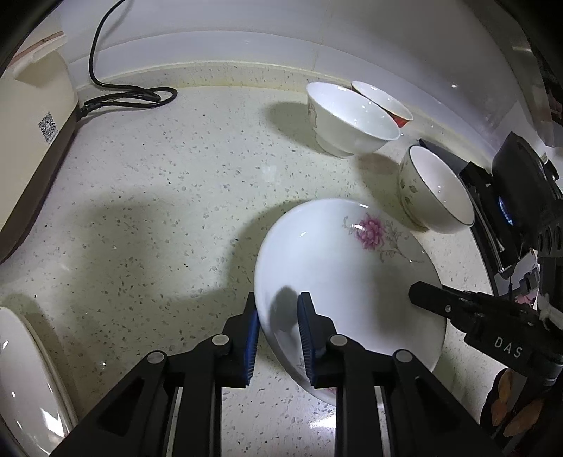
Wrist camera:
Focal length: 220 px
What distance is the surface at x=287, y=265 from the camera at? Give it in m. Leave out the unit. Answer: 0.137
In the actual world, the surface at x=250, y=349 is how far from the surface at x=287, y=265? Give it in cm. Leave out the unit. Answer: 6.5
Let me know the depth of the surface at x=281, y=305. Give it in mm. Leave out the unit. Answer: 124
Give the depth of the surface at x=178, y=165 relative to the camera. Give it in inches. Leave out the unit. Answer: 6.7
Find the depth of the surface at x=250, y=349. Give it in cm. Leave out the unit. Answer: 8.2
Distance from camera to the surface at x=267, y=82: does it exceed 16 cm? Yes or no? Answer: yes
